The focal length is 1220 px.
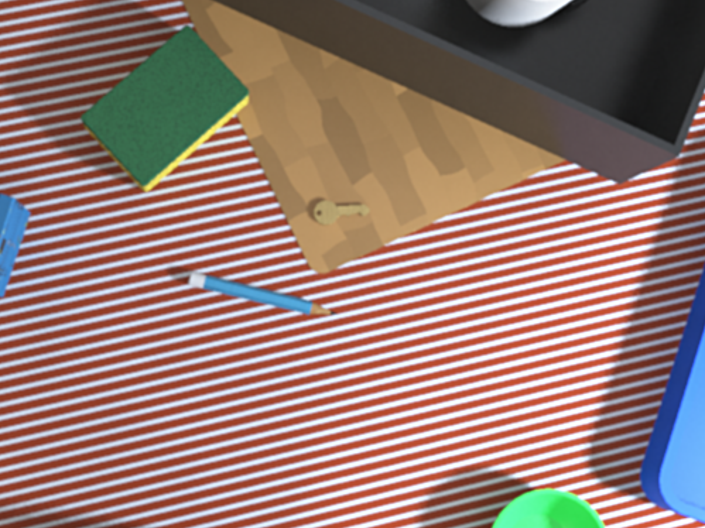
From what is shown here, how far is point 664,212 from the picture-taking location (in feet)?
3.120

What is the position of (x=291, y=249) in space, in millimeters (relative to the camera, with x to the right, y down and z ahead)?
(-46, -11, 914)

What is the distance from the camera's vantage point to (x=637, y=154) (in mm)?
862

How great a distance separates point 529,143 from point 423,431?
23.6 cm

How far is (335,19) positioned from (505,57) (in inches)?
6.37

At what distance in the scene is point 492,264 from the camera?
93.1cm

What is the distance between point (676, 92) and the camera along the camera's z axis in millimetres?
884

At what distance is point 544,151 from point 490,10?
12.2 cm

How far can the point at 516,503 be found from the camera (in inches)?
34.63

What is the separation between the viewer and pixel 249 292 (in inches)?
35.31

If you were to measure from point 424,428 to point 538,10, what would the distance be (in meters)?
0.315

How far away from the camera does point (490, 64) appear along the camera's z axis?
82.1cm

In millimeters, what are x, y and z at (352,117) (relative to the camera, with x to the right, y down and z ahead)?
(0, -111, 928)

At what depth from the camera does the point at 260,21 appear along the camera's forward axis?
3.036 feet

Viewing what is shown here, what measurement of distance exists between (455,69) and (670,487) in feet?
1.119

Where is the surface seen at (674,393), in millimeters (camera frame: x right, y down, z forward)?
(242, 97, 917)

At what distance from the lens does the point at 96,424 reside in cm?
88.4
